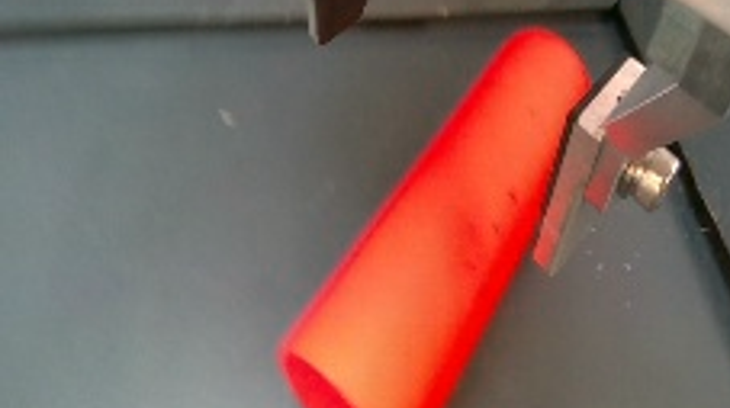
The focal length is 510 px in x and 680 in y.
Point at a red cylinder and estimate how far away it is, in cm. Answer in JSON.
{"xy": [374, 358], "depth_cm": 14.9}
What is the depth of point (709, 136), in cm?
23.7
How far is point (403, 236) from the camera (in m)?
0.169
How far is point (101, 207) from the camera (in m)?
0.229
